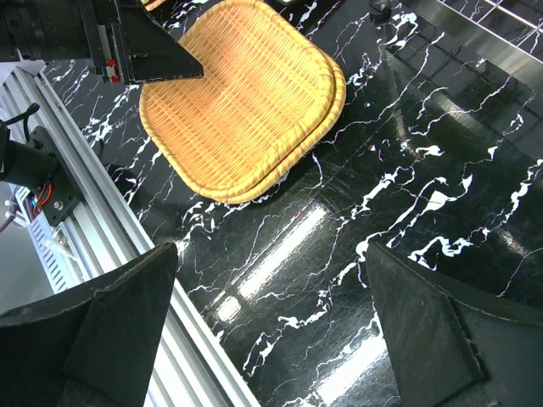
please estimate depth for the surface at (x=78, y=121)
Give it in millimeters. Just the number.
547
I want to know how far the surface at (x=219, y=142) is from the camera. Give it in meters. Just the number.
0.387
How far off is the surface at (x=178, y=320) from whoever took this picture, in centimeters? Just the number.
37.8
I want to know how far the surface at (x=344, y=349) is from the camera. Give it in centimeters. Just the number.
30.0
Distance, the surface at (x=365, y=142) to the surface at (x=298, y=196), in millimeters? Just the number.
87
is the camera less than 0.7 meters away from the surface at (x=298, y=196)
yes
